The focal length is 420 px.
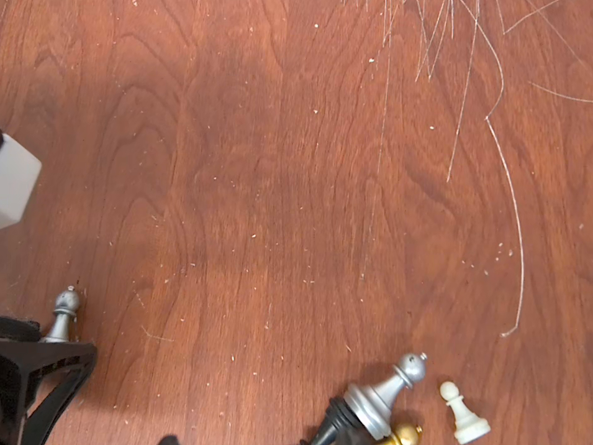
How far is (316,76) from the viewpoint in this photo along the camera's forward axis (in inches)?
10.31

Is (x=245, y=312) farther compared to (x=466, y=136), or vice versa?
(x=466, y=136)

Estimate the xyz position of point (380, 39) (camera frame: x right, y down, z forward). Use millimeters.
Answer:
(52, -107, 267)

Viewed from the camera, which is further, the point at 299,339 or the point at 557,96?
the point at 557,96

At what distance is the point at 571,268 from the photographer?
0.224 meters

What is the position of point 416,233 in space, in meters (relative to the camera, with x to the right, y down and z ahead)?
(0.064, 0.005, 0.232)

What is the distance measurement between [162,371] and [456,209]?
7.00 inches

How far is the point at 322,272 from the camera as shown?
9.00 inches

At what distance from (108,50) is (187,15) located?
0.189 ft

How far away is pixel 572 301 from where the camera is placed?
0.722 ft

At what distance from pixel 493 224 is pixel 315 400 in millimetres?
128

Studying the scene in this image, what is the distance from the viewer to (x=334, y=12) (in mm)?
275

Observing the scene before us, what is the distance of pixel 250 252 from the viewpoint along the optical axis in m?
0.233

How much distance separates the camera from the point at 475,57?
10.24 inches

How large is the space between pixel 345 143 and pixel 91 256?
0.161 m

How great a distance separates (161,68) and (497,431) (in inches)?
10.64

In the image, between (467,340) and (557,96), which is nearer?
(467,340)

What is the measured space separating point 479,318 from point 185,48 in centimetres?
23.3

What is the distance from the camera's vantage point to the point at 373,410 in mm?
188

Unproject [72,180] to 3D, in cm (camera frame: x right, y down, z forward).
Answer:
(-14.0, -2.4, 25.0)

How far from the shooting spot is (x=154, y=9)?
284 millimetres
